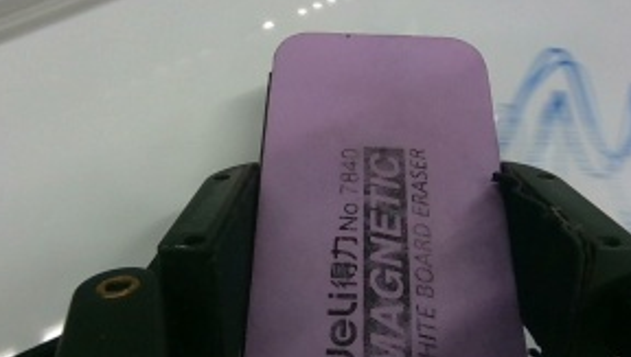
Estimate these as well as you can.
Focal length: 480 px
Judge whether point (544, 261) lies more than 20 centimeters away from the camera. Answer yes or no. No
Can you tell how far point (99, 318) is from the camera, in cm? 5.9 centimeters
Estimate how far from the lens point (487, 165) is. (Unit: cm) 8.9 centimeters
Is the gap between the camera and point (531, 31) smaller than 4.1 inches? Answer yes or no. No
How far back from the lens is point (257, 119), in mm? 138 millimeters
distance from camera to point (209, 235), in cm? 6.9 centimeters
